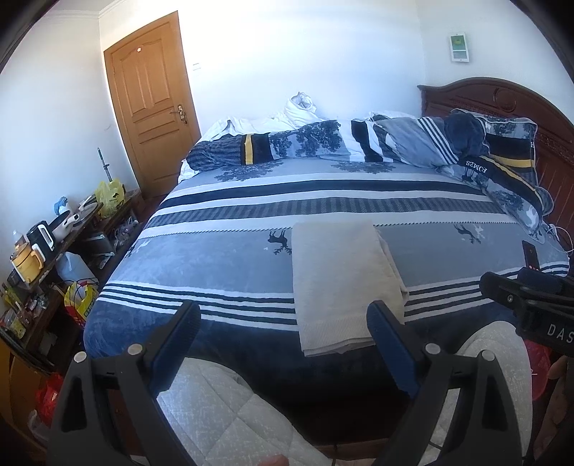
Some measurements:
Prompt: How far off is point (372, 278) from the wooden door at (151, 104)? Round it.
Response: roughly 258 centimetres

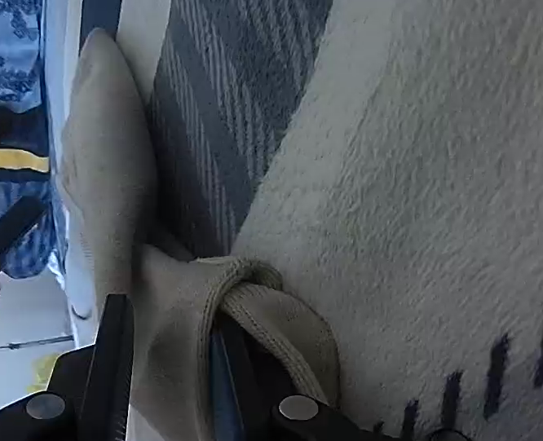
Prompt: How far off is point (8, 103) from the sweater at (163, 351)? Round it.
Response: roughly 77 centimetres

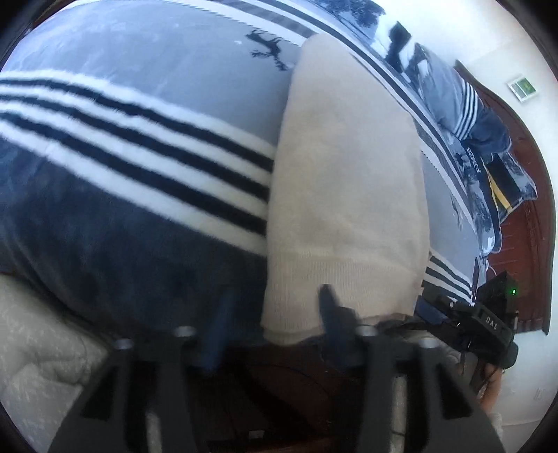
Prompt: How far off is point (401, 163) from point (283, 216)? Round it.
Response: roughly 19 centimetres

